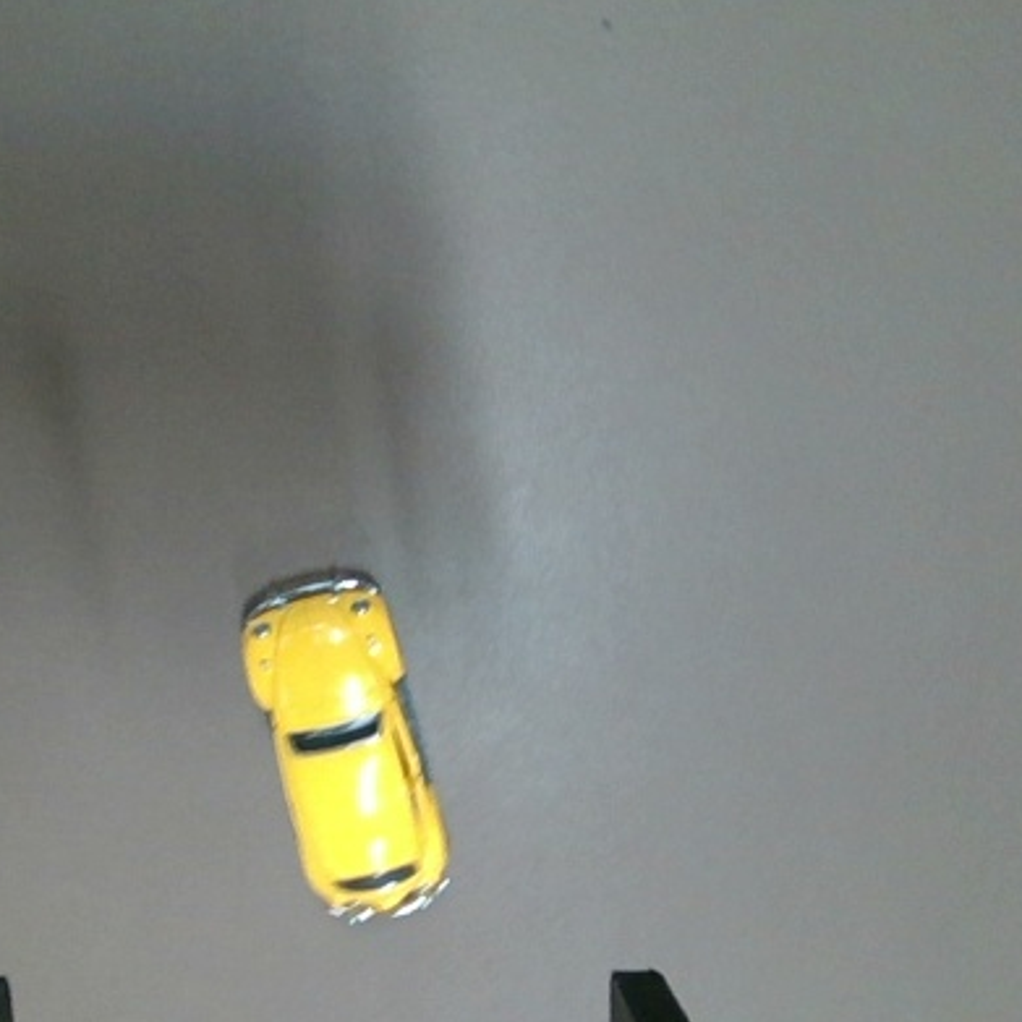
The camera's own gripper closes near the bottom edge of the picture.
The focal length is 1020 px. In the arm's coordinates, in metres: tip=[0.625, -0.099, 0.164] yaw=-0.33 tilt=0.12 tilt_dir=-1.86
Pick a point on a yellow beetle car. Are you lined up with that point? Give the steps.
Yellow beetle car: pixel (320, 646)
Where the gripper would land: (336, 733)
Error right in the picture: about -0.005 m
Error up in the picture: about 0.023 m
Picture right, in the arm's axes = (cos(yaw), sin(yaw)) = (cos(-0.33), sin(-0.33)) = (0.946, -0.324)
Picture up, in the arm's axes = (-sin(yaw), cos(yaw)) = (0.324, 0.946)
Move = error right * picture right + error up * picture up = -0.005 * (0.946, -0.324) + 0.023 * (0.324, 0.946) = (0.003, 0.023) m
Target = tip + move = (0.625, -0.099) + (0.003, 0.023) = (0.628, -0.076) m
Distance to move = sqrt(0.003^2 + 0.023^2) = 0.023 m
Lined up (within 0.02 m)? 0.023 >= 0.02, so no
